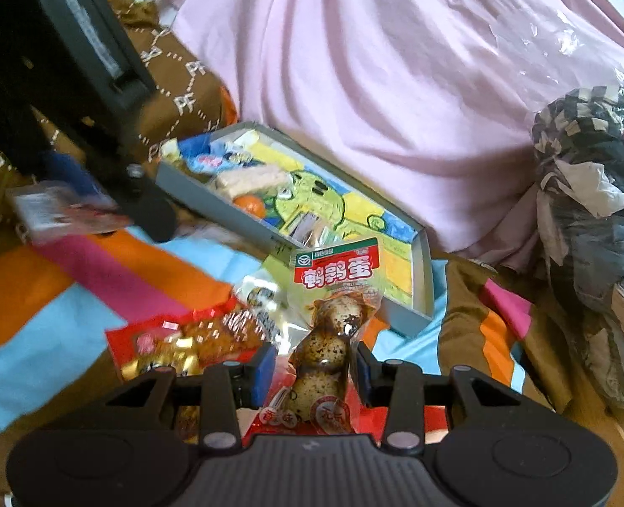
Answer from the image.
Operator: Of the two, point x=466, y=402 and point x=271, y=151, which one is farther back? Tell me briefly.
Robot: Point x=271, y=151 is the farther one.
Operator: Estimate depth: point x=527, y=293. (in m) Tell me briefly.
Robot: About 0.475 m from the camera.
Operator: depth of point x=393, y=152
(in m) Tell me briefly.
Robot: The camera is 0.499 m from point x=393, y=152.
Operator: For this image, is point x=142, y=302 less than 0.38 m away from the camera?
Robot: yes
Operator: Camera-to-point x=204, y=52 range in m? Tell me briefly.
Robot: Estimated at 0.463 m.
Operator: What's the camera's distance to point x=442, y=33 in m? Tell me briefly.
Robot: About 0.425 m from the camera.
